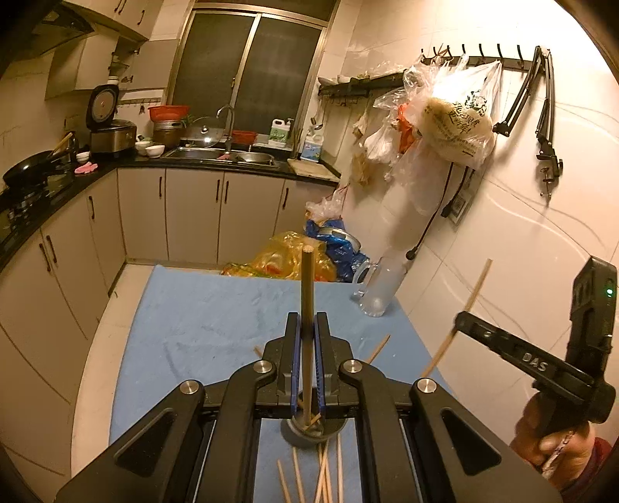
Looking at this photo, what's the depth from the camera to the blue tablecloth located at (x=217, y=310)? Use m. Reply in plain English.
Maybe 0.495 metres.
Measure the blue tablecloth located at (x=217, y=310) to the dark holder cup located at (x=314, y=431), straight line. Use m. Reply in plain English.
I'd say 0.341 metres.
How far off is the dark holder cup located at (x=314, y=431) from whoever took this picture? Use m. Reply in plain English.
Its depth is about 0.251 metres.
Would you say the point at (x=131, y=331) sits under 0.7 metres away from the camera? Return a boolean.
True
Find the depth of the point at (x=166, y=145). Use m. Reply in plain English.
Its depth is about 1.289 metres.
